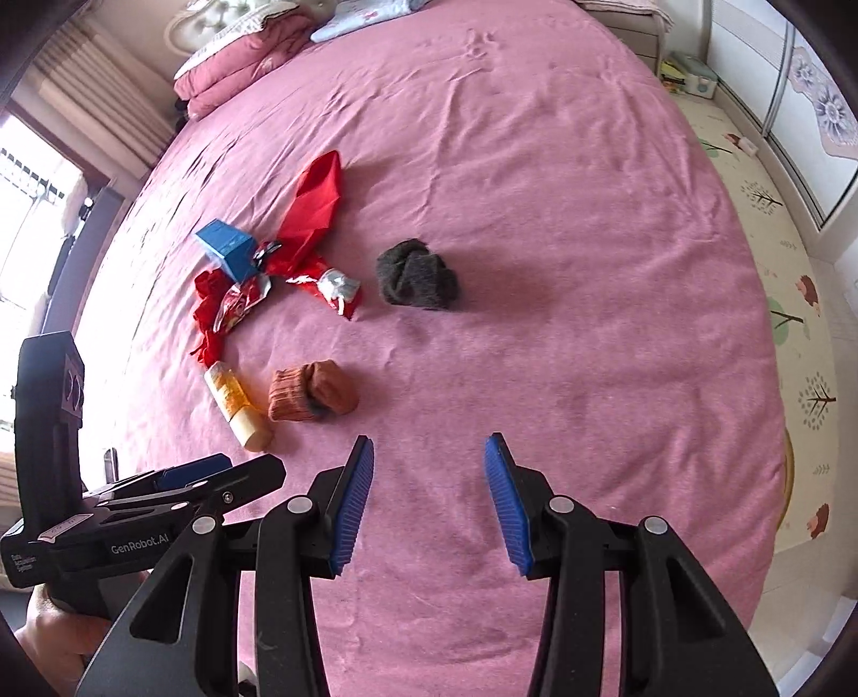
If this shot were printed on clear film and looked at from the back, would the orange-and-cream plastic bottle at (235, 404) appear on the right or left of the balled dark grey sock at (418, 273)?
right
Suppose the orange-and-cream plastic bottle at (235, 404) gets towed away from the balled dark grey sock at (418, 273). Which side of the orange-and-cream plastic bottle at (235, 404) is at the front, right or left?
left
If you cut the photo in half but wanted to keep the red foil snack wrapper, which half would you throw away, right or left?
right
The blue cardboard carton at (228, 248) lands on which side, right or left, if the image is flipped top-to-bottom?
left
